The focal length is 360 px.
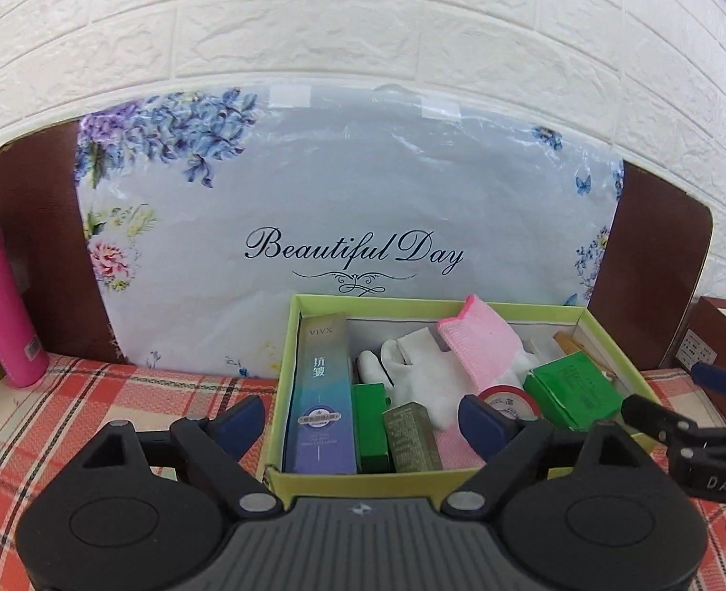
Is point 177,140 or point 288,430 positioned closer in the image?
point 288,430

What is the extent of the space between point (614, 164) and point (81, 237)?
1.606 ft

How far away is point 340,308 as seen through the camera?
0.287m

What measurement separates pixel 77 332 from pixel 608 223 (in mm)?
560

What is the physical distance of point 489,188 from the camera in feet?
0.840

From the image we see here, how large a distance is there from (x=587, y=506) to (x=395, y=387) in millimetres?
199

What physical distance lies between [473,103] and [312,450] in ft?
0.884

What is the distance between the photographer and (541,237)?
10.88 inches

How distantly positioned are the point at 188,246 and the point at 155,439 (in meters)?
0.213

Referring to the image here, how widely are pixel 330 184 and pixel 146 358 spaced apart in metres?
0.258

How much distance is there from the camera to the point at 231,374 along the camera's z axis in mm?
329

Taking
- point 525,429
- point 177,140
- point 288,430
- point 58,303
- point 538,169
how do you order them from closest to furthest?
point 525,429 < point 288,430 < point 177,140 < point 538,169 < point 58,303

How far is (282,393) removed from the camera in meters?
0.191

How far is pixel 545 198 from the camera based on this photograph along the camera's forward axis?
260 millimetres

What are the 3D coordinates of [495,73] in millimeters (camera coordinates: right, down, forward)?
(108, -182, 232)

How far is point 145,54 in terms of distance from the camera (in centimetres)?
20.0

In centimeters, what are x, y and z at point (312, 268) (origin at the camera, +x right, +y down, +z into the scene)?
(-4.0, -2.2, 28.0)

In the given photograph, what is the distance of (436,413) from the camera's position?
0.214 m

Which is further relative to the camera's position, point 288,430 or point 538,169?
point 538,169

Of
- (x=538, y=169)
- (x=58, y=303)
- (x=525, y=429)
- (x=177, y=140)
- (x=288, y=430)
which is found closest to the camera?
(x=525, y=429)

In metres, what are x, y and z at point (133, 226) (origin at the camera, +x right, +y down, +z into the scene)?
(-0.190, -0.060, 0.245)

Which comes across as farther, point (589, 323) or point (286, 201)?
point (589, 323)

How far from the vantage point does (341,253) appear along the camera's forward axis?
0.275 meters
